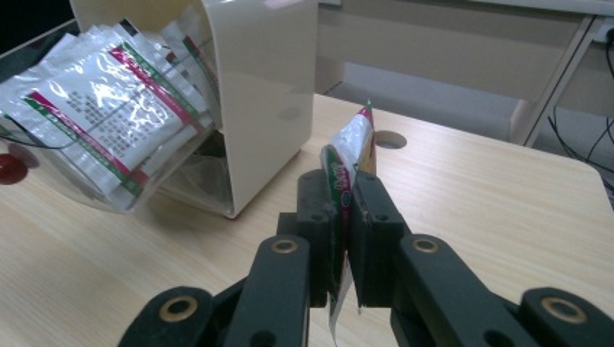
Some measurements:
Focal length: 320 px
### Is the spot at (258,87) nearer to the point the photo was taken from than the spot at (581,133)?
yes

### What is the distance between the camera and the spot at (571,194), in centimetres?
34.9 centimetres

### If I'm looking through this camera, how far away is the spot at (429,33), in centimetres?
140.1 centimetres

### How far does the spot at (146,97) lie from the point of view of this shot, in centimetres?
18.2 centimetres

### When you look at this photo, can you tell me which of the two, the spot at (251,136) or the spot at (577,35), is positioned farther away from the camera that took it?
the spot at (577,35)

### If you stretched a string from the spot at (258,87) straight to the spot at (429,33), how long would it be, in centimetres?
141.6 centimetres

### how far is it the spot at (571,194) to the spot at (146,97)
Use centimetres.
42.9 centimetres

